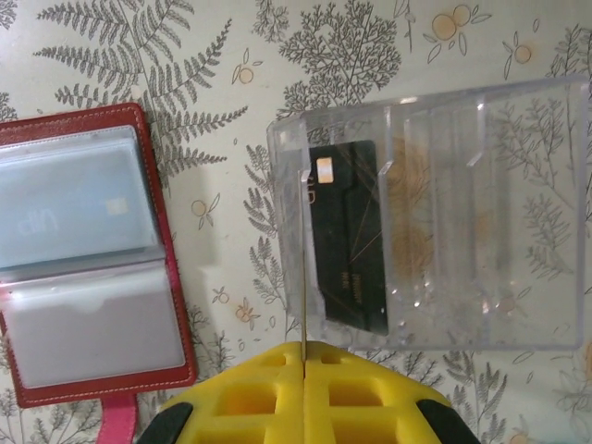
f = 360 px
**If you stretched a string from pixel (138, 239) straight to pixel (43, 83), how long would it be?**
0.095 m.

**For pixel (334, 103) and pixel (331, 233), which is farther from the camera?**
Pixel (334, 103).

**What's the z-distance of pixel (43, 83) from the camera?**
0.187 m.

**In this image, is pixel (532, 393) over 0.1 m away from the camera? Yes or no?**
Yes.

